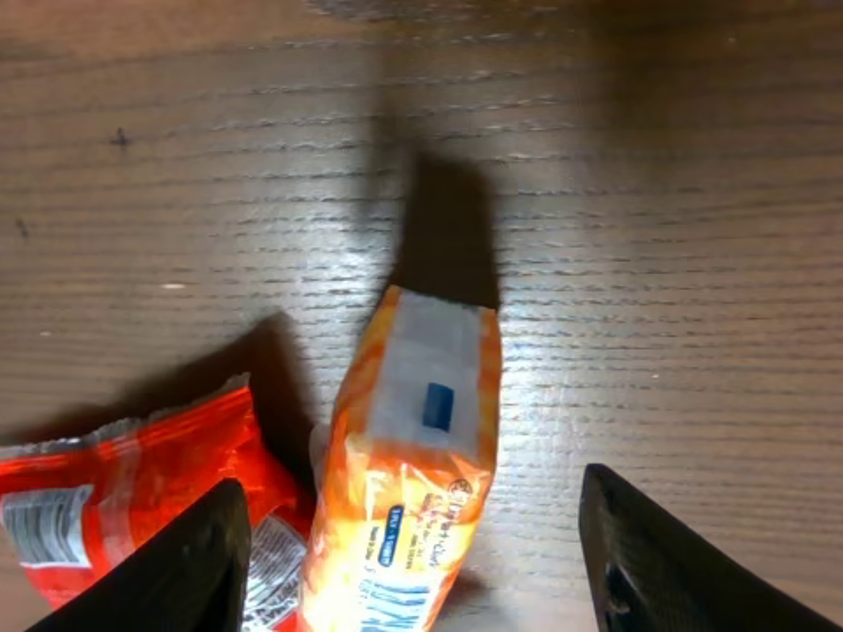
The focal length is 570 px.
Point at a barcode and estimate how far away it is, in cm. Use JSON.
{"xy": [41, 515], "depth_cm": 15.2}
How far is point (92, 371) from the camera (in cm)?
15.4
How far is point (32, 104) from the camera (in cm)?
11.5
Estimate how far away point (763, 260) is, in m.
0.113
